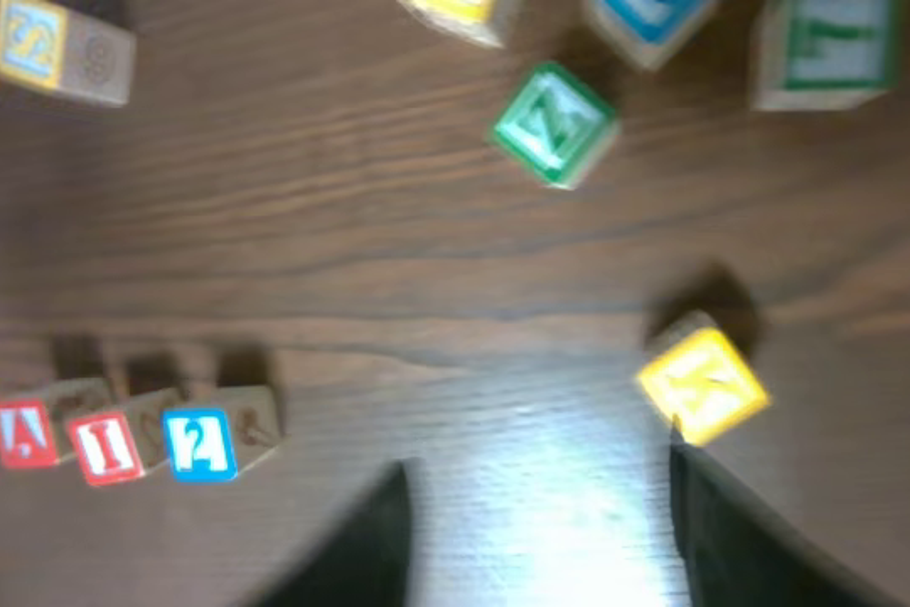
1. At what distance from the camera does the green-edged block at pixel (555, 128) appear?
17.3 centimeters
2. Between the yellow block at pixel (700, 385) and the green-edged block at pixel (555, 128), how far is it?
9.5 centimeters
3. Judging by the image, how wide do you think the yellow block at pixel (700, 385) is?
3.1 centimeters
4. At what distance from the camera does the yellow block at pixel (700, 385) appear?
17.8 centimeters
